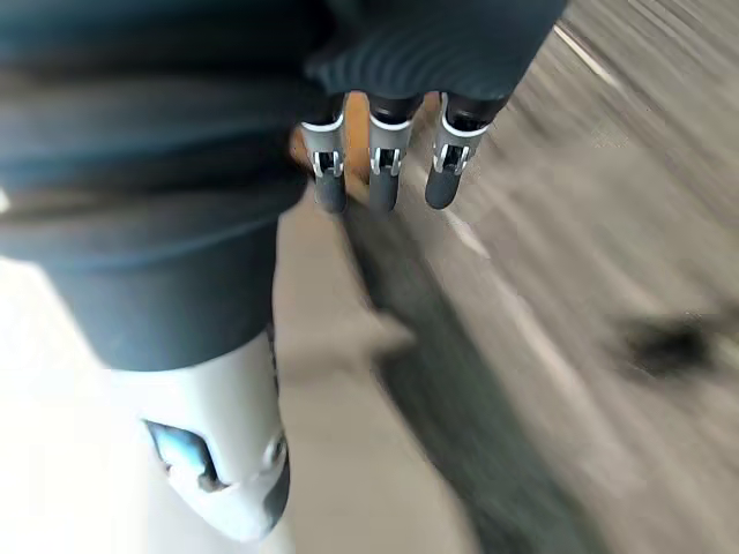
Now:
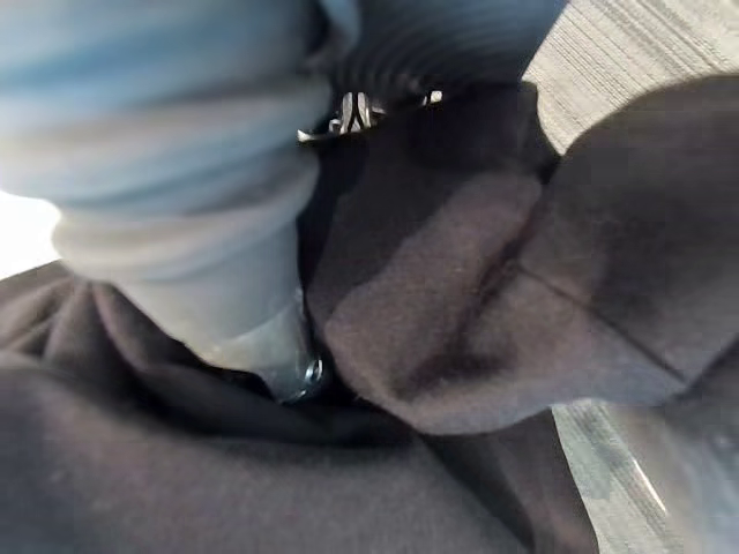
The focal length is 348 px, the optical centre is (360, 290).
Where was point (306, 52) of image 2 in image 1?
on the gripper
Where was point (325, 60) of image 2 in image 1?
on the gripper
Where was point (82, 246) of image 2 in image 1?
moved
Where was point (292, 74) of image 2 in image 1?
on the gripper
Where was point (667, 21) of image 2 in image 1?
out of view
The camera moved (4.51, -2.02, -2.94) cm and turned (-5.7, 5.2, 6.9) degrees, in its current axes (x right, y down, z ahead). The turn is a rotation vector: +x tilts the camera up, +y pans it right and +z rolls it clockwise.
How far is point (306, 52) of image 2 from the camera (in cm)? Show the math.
Match in image 1: it moves with the camera, so can't triangulate
Estimated depth ≈ 5.2 cm
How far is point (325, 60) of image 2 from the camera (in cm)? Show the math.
Match in image 1: it moves with the camera, so can't triangulate
Estimated depth ≈ 5.8 cm
